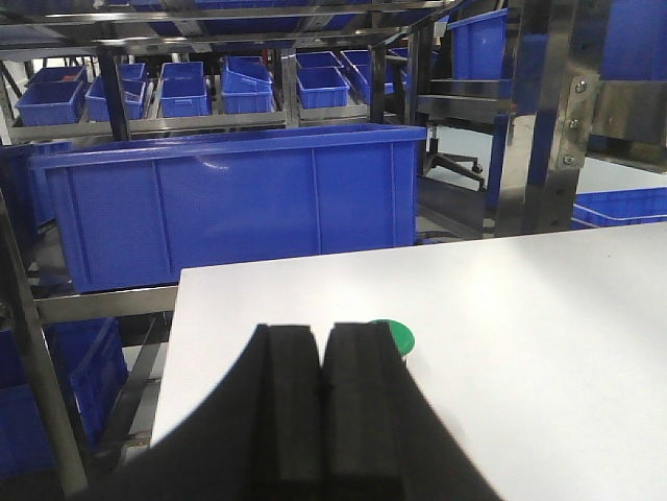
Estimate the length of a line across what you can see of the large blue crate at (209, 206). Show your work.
Real size: about 44.2 cm
Edges: (58, 222), (417, 186)
Size in the image = sqrt((417 - 58)^2 + (222 - 186)^2) = 361 px
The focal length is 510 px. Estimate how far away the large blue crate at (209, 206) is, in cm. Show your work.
Depth = focal length * real size / size in the image = 510 * 44.2 / 361 = 62.4 cm
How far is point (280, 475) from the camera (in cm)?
7.5
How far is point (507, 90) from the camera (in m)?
0.647
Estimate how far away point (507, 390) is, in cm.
38.5
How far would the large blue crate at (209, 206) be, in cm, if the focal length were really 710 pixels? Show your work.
Depth = focal length * real size / size in the image = 710 * 44.2 / 361 = 86.9 cm
